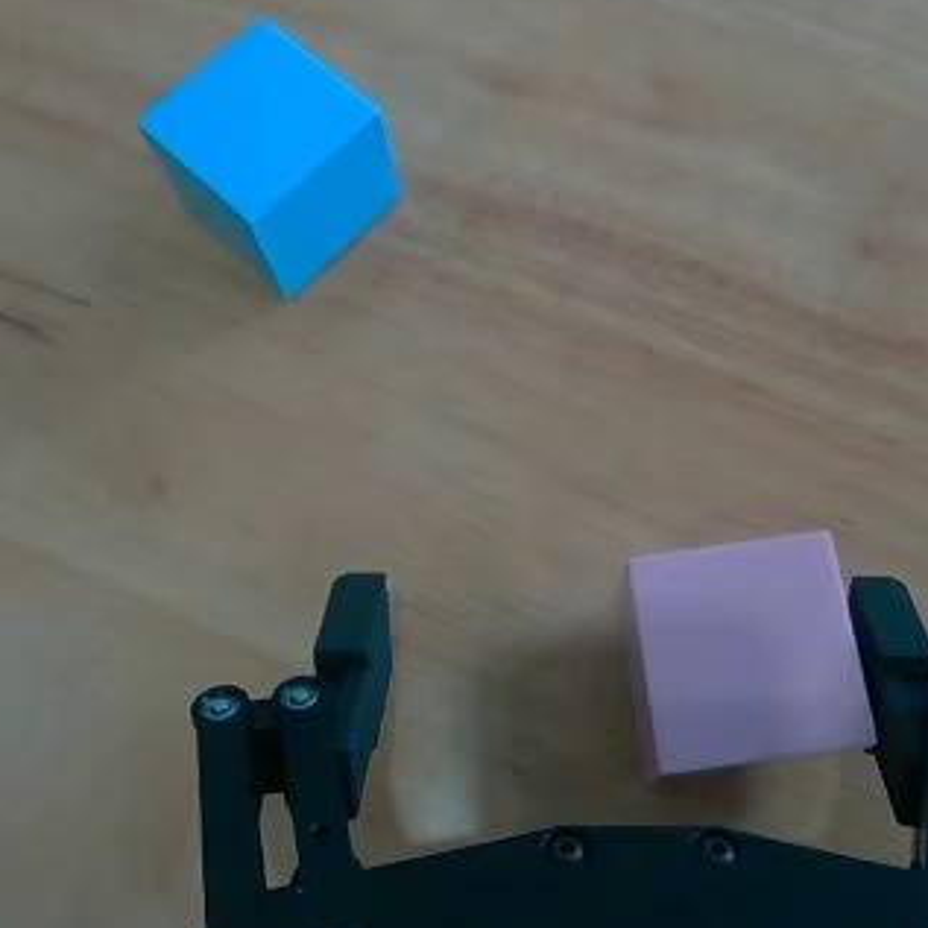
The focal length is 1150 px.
What gripper opening do I need for the pink block at (x=745, y=645)? (in centimetres) Reply in plain English. Answer: The pink block at (x=745, y=645) is approximately 3.0 cm in width.
Please estimate how far the light blue cube at (x=270, y=144) lies from the pink block at (x=745, y=645). (in centimetres) Reply in plain English. Answer: Between the light blue cube at (x=270, y=144) and the pink block at (x=745, y=645), the distance is 11.1 cm.
How far is the pink block at (x=745, y=645) from me, looking through this camera? (in centimetres) Reply in plain English. Answer: Seen from the camera, the pink block at (x=745, y=645) lies at a depth of 15.7 cm.
How far away does the light blue cube at (x=270, y=144) sit from the point where this was shot? (in centimetres) Reply in plain English. Answer: The light blue cube at (x=270, y=144) is at a depth of 19.4 cm.
